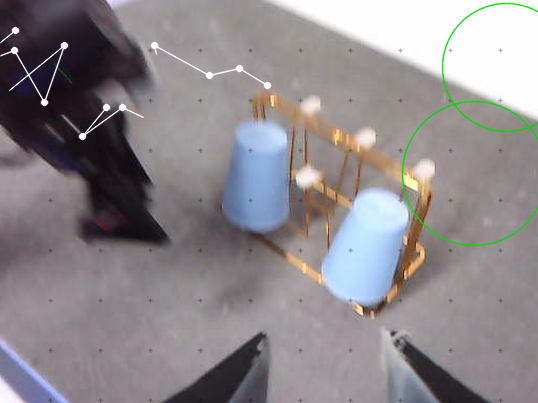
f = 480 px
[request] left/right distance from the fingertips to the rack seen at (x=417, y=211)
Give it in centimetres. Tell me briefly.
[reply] I'd say 8.8 cm to the right.
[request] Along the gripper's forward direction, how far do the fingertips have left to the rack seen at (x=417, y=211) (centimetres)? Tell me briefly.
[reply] 37.2 cm or so.
